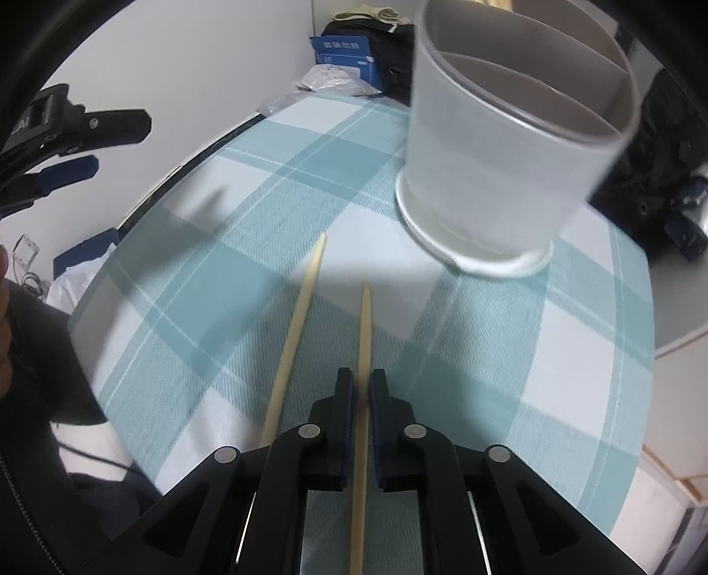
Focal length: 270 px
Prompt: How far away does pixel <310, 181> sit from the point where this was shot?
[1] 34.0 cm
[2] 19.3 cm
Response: [2]

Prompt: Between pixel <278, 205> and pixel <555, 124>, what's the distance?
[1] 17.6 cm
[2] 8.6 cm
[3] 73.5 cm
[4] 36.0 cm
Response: [1]

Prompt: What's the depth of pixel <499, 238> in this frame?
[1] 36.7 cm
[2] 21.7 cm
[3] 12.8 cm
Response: [3]

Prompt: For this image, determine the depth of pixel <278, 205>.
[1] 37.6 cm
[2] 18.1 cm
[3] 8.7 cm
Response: [2]

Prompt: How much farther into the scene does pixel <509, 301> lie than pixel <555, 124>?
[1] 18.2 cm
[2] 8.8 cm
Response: [2]

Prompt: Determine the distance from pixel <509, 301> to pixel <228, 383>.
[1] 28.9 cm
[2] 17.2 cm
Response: [2]

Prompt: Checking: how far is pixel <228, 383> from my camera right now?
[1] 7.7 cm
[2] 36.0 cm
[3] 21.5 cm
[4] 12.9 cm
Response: [4]

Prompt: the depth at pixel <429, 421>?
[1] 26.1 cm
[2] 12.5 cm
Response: [2]

